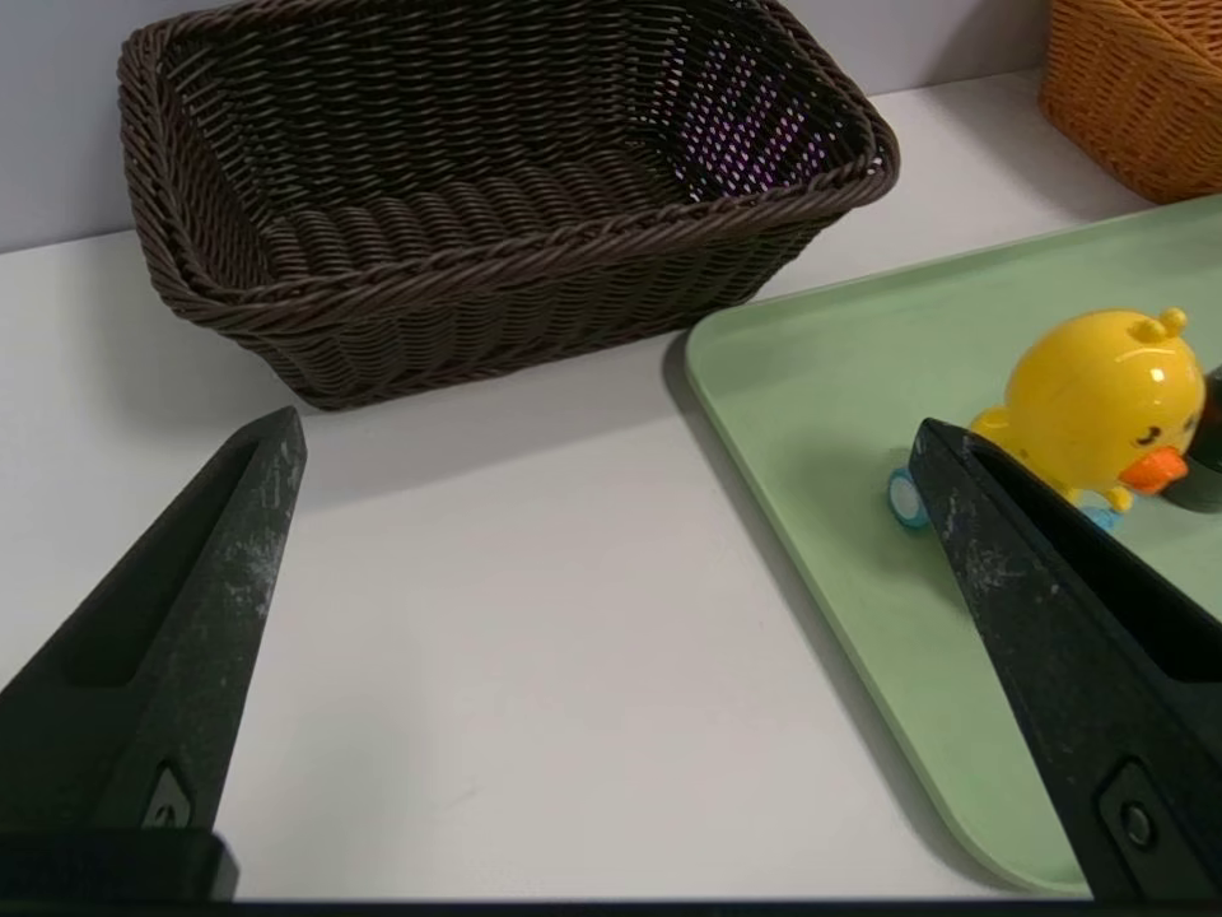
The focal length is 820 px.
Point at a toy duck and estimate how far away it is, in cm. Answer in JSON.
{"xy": [1095, 418], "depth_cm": 24.8}
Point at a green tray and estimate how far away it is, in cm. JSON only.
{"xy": [829, 364], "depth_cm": 39.5}
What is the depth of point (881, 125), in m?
0.34
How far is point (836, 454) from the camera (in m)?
0.36
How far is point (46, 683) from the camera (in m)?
0.07
